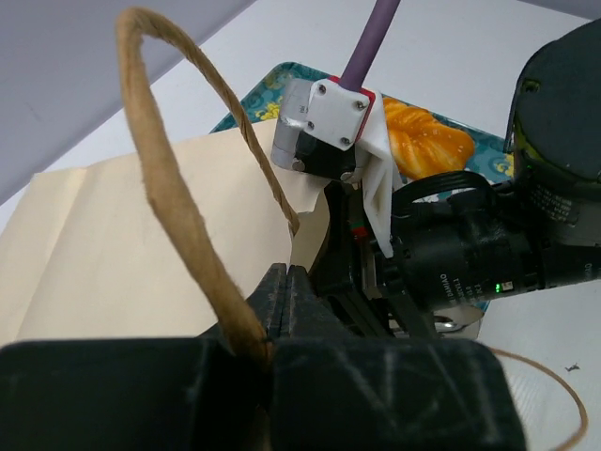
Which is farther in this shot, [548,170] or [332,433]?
[548,170]

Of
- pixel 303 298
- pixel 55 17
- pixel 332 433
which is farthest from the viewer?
pixel 55 17

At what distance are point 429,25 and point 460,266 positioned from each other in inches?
21.68

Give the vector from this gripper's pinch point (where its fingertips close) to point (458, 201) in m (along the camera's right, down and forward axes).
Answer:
(0.080, -0.030, 0.026)

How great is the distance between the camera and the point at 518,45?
54.2cm

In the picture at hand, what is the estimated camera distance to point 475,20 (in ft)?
1.898

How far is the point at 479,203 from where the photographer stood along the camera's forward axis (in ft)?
0.557

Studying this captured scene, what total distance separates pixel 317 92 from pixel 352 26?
1.793 ft

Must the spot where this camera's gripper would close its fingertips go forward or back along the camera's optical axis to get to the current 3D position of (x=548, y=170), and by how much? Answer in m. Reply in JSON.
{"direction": "back", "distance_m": 0.044}

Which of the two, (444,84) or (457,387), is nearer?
(457,387)

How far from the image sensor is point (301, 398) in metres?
0.032

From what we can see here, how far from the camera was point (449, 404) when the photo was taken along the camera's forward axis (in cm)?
3.1

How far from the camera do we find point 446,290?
0.567 ft

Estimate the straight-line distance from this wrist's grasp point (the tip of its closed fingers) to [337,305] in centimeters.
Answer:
3.2

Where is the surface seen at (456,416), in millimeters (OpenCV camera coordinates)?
(13, 16, 30)

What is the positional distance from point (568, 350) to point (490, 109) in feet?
1.014

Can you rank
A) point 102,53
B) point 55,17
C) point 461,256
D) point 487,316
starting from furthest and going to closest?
point 102,53 > point 55,17 > point 487,316 > point 461,256

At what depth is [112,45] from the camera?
48.9 centimetres

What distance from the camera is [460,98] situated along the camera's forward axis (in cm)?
49.6

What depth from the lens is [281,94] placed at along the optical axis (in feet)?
1.708

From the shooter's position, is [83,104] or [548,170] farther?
[83,104]

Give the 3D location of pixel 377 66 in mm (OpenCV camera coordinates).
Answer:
(109, -242, 539)

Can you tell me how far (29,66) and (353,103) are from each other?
0.472 meters

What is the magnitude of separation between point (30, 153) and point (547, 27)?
0.764m

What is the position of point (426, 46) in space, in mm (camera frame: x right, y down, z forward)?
(188, -280, 553)

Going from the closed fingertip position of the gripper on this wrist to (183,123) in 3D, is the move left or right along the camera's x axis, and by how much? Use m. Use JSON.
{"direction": "left", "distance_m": 0.160}

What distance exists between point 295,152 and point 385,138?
1.41 inches
